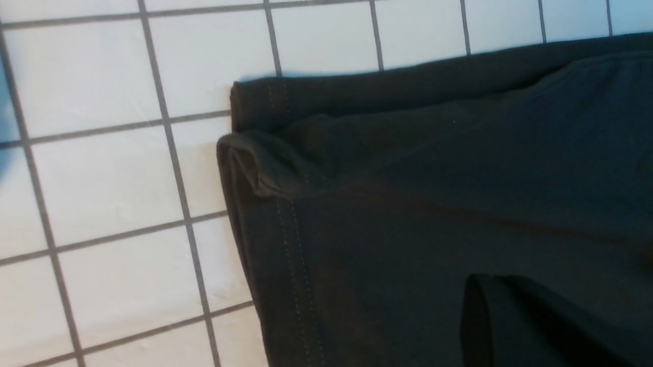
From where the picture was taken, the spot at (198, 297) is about 0.182m away.
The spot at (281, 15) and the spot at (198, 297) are 0.117m apart.
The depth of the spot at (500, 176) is 0.221m.
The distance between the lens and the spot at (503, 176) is 0.222m.
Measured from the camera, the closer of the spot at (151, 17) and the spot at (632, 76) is the spot at (151, 17).
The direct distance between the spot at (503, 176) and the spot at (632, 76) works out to 0.101m.
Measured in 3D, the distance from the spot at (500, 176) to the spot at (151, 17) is 0.166m.
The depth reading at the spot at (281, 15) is 0.185m.
